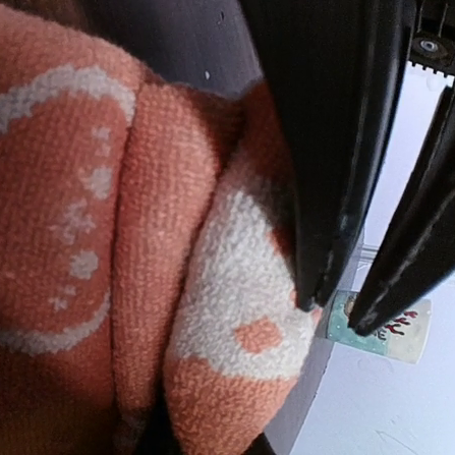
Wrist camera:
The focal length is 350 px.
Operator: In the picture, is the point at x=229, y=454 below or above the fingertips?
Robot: below
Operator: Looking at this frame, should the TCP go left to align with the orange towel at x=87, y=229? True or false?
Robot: true
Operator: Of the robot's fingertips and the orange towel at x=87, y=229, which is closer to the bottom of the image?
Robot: the robot's fingertips
